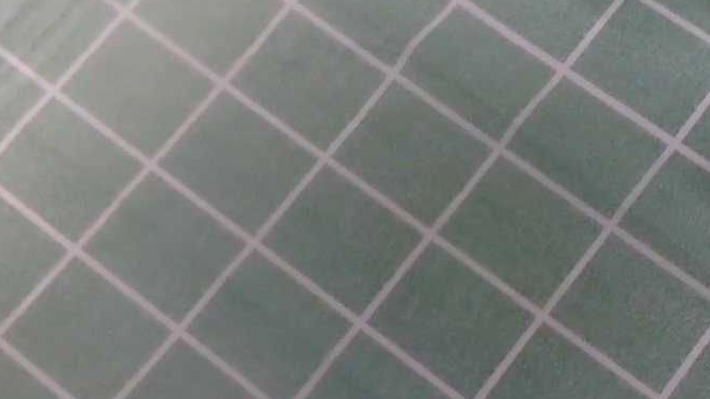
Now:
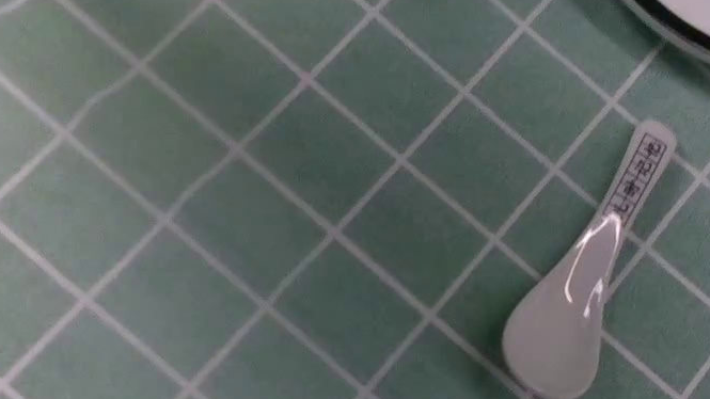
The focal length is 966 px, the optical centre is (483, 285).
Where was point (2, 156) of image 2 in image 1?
[238, 28]
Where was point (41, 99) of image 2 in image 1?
out of view
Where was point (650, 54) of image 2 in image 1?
out of view
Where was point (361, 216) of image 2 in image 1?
[590, 48]
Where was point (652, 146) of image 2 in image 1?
out of view
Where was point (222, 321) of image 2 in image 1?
[458, 165]
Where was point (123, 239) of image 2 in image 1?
[355, 94]
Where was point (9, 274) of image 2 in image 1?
[252, 137]
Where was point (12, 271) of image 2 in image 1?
[255, 134]
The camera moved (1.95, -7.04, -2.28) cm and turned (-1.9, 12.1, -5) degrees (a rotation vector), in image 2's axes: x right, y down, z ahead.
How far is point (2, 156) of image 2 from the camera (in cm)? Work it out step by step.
Match in image 1: (238, 28)
Lens distortion: small
Without the rotation = (238, 28) rotated by (1.9, -12.1, 5) degrees = (29, -60)
Shift in y = -60 - 156 = -216 px
Pixels from centre = -60 - 285 = -345 px
Depth = (focal length * move down - pixels from centre * move ahead) / shift = (966 * (-7.04) - (-345) * (-2.28)) / (-216) = (-6800.64 - 786.6) / (-216) = -7587.24 / (-216) = 35.1 cm
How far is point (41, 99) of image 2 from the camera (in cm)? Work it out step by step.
Match in image 1: out of view, so can't triangulate
Depth by eye ≈ 35.7 cm
